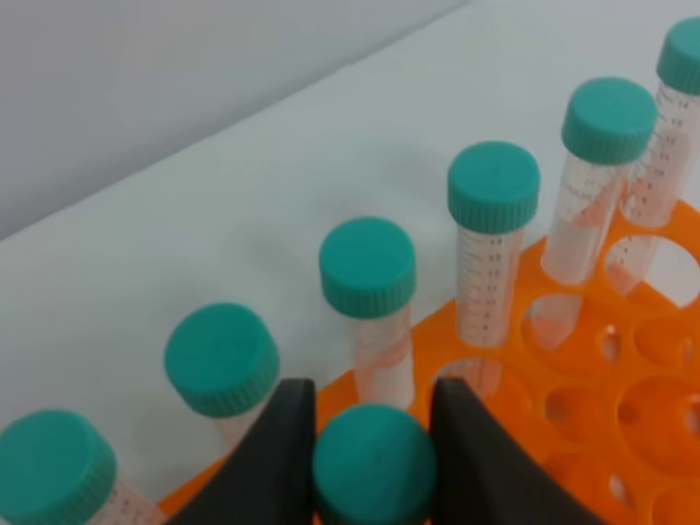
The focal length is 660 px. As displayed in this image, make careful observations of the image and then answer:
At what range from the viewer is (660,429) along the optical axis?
21.7cm

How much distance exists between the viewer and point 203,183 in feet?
1.062

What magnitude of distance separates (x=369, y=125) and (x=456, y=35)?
0.088 m

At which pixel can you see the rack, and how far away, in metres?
(613, 394), 0.193 metres

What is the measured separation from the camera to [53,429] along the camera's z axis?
12.3 centimetres

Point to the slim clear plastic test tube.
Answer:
(374, 465)

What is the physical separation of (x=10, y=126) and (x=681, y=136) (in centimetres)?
26.3

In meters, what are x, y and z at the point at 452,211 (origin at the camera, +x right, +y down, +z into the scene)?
(0.023, -0.013, 0.155)

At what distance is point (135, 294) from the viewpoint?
11.24 inches

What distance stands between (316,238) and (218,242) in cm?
4.5

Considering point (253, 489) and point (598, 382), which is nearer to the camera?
point (253, 489)

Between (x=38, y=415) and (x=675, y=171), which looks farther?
(x=675, y=171)

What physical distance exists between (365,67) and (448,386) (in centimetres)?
28.7

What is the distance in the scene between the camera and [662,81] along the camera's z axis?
0.181 meters

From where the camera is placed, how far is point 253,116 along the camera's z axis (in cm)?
35.2

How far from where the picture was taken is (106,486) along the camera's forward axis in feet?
0.403

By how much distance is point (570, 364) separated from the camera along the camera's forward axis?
0.226m

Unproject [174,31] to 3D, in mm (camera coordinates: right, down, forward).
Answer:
(-83, -108, 307)

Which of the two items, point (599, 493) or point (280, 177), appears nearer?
point (599, 493)
